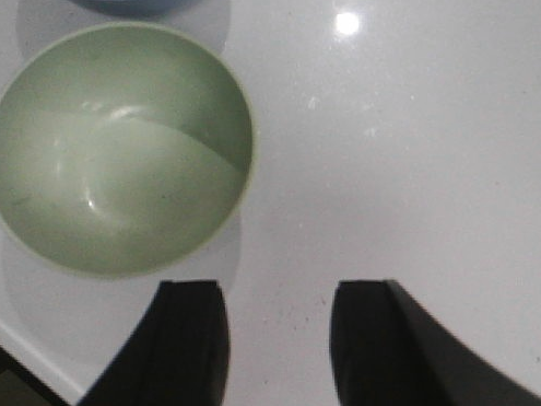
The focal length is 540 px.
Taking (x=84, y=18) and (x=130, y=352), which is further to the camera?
(x=84, y=18)

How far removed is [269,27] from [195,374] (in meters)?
0.286

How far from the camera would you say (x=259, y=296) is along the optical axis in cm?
30.2

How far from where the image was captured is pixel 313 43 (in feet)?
1.095

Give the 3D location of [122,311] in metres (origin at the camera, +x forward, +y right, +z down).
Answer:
(0.299, -0.081, 0.059)

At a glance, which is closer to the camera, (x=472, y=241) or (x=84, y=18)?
(x=472, y=241)

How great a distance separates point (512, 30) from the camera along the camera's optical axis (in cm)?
33.7

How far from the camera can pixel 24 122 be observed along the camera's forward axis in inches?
10.77

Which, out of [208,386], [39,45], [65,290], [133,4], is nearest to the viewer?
[208,386]

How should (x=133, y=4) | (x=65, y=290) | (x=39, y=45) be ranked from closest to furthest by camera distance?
1. (x=133, y=4)
2. (x=65, y=290)
3. (x=39, y=45)

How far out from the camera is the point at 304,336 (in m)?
0.299

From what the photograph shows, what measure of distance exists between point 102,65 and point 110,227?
0.288ft

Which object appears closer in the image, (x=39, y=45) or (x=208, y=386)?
(x=208, y=386)

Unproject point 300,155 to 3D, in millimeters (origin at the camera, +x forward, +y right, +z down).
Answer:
(318, 18, -28)

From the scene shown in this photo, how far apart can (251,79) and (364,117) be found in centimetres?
7.3

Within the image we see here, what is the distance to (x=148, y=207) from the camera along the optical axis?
30.3cm

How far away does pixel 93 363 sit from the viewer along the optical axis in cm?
29.5

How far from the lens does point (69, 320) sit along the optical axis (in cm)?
29.9

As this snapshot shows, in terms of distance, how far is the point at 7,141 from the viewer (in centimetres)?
26.7

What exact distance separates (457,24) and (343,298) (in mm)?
285

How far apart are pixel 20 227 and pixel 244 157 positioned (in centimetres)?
11.2

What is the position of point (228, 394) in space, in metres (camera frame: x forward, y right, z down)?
(0.293, -0.022, 0.101)

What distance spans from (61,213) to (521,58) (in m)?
0.287
